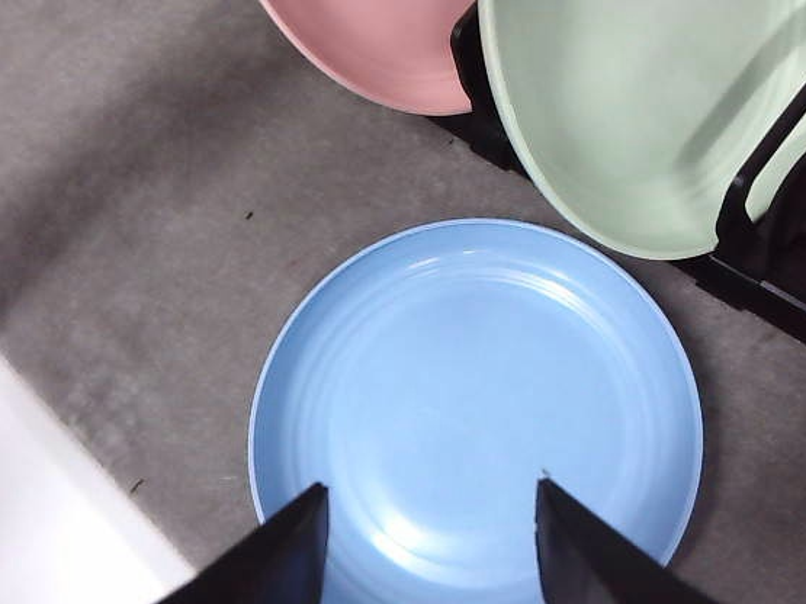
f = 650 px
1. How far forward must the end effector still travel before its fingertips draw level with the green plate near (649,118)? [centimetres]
20.2 cm
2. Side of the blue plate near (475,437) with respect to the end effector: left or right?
right
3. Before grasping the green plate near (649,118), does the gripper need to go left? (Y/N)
N
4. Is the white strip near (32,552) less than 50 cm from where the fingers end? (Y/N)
Y
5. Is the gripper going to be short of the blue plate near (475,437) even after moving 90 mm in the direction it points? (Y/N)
Y
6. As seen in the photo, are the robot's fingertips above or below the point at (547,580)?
above
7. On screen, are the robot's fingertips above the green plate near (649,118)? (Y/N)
N
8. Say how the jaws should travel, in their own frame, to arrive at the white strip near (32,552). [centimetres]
left 20.3 cm; down 14.8 cm; forward 17.2 cm
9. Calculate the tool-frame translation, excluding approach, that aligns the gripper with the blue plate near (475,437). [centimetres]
right 2.2 cm; down 7.8 cm
